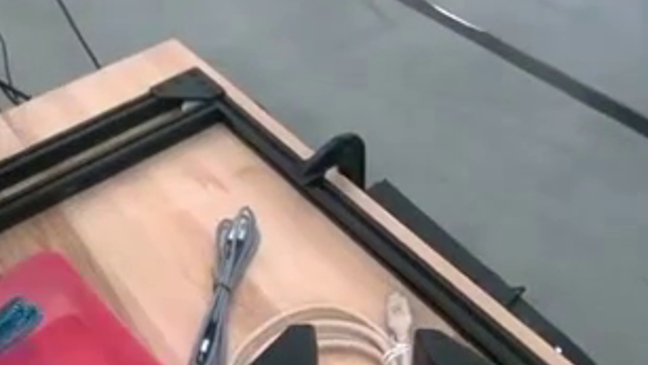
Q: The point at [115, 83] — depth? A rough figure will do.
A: 79 cm
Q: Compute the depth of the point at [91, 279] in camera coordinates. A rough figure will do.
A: 59 cm
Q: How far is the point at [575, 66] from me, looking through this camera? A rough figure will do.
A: 238 cm
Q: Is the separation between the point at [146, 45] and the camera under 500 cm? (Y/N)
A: Y
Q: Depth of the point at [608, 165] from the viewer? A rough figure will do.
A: 200 cm
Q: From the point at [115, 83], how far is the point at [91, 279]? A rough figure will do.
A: 29 cm
